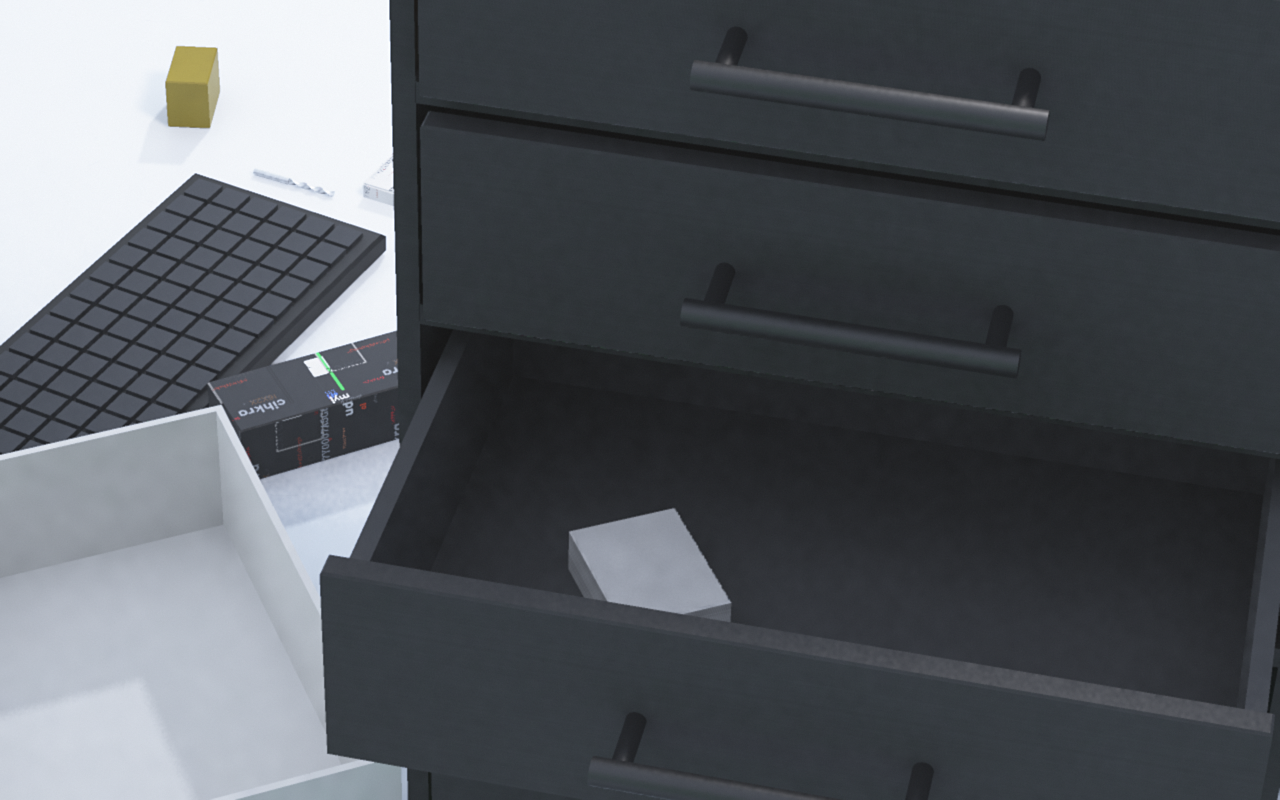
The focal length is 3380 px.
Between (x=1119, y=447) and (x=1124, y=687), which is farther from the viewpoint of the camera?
(x=1119, y=447)

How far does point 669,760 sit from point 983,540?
0.212 metres

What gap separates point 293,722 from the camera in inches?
64.10

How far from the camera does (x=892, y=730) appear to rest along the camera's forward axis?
4.019 feet

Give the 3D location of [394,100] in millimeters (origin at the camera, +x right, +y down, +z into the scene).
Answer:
(-94, -115, 1296)

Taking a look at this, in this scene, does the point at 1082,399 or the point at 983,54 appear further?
the point at 1082,399

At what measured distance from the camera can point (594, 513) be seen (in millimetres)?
1414

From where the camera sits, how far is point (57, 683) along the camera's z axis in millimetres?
1646

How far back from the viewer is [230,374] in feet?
5.987

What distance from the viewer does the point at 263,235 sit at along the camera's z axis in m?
1.923

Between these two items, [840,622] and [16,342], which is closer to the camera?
[840,622]

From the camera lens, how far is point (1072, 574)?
4.562 feet

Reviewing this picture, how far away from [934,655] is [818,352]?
5.35 inches

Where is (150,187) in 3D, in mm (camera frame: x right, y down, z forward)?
(-288, -125, 1988)

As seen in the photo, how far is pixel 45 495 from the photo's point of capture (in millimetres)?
1686

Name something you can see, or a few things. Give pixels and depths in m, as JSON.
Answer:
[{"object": "box", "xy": [647, 566], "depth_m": 1.355}]

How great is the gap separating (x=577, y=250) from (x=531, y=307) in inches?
1.40

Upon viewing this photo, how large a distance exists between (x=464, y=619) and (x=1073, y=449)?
1.073 feet
